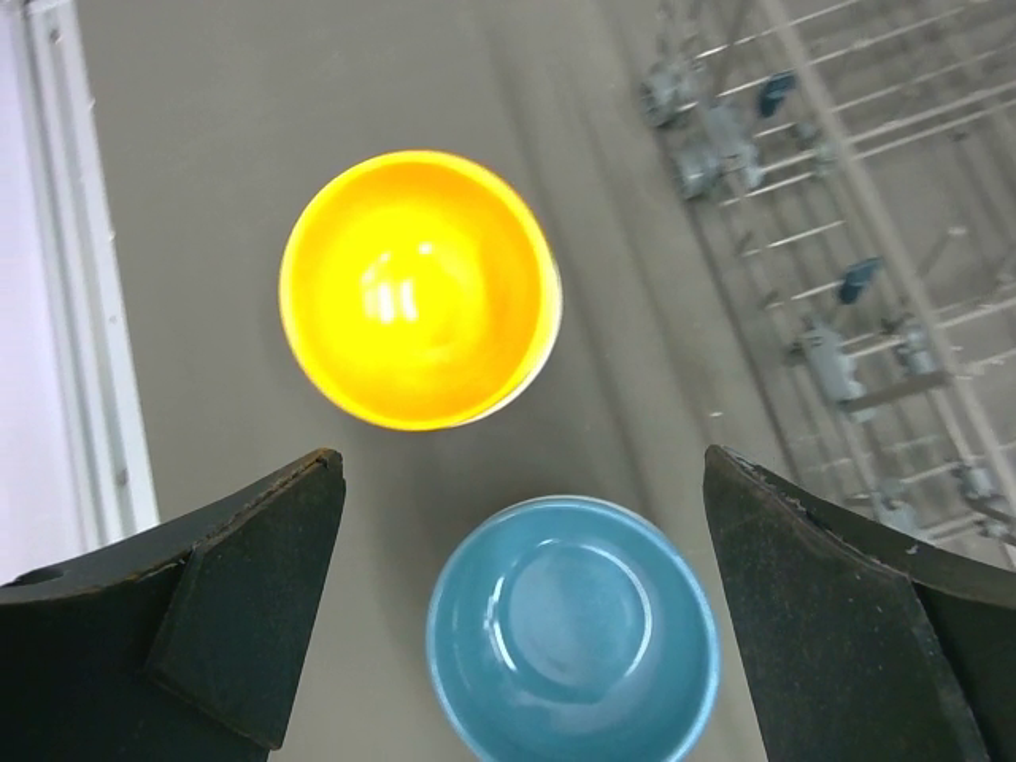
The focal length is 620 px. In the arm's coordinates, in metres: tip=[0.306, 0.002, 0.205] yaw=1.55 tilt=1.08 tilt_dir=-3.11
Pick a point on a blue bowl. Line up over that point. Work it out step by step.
Blue bowl: at (573, 643)
Where the gripper would land: (561, 490)
Gap right in the picture ~ 0.006 m
Gap up in the picture ~ -0.070 m
Picture right, in the arm's axes = (cos(yaw), sin(yaw)) = (cos(1.55), sin(1.55)) = (0.021, 1.000)
Picture up, in the arm's axes = (-sin(yaw), cos(yaw)) = (-1.000, 0.021)
Move = gap right * picture right + gap up * picture up = 0.006 * (0.021, 1.000) + (-0.070) * (-1.000, 0.021) = (0.070, 0.005) m
New position = tip + move = (0.306, 0.002) + (0.070, 0.005) = (0.376, 0.007) m
Distance to move = sqrt(0.070**2 + 0.005**2) = 0.070 m
Lined up already (within 0.02 m)? 0.070 >= 0.02, so no
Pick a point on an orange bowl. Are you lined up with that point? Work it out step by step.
Orange bowl: at (421, 284)
Where the gripper would land: (561, 490)
Gap right in the picture ~ -0.057 m
Gap up in the picture ~ 0.089 m
Picture right, in the arm's axes = (cos(yaw), sin(yaw)) = (cos(1.55), sin(1.55)) = (0.021, 1.000)
Picture up, in the arm's axes = (-sin(yaw), cos(yaw)) = (-1.000, 0.021)
Move = gap right * picture right + gap up * picture up = -0.057 * (0.021, 1.000) + 0.089 * (-1.000, 0.021) = (-0.090, -0.055) m
New position = tip + move = (0.306, 0.002) + (-0.090, -0.055) = (0.216, -0.053) m
Distance to move = sqrt((-0.090)**2 + (-0.055)**2) = 0.105 m
Lined up (within 0.02 m)? 0.105 >= 0.02, so no
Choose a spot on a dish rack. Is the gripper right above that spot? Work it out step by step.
Dish rack: at (837, 135)
Where the gripper would land: (561, 490)
Gap right in the picture ~ 0.094 m
Gap up in the picture ~ 0.099 m
Picture right, in the arm's axes = (cos(yaw), sin(yaw)) = (cos(1.55), sin(1.55)) = (0.021, 1.000)
Picture up, in the arm's axes = (-sin(yaw), cos(yaw)) = (-1.000, 0.021)
Move = gap right * picture right + gap up * picture up = 0.094 * (0.021, 1.000) + 0.099 * (-1.000, 0.021) = (-0.097, 0.096) m
New position = tip + move = (0.306, 0.002) + (-0.097, 0.096) = (0.209, 0.098) m
Distance to move = sqrt((-0.097)**2 + 0.096**2) = 0.136 m
Lined up (within 0.02 m)? 0.136 >= 0.02, so no
